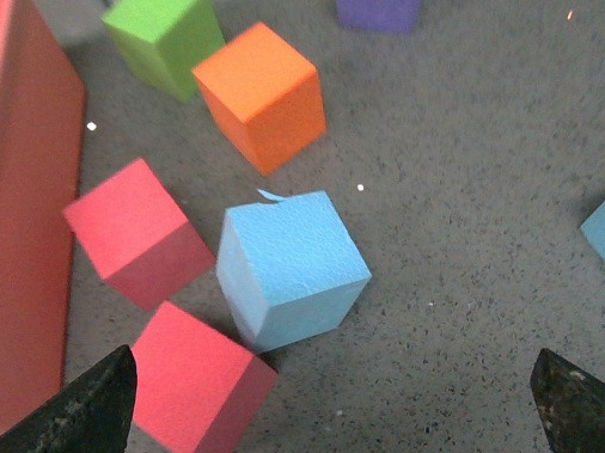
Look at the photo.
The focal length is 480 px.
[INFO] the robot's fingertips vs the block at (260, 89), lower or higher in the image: lower
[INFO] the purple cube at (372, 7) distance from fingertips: 35 cm
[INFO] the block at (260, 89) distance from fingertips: 24 cm
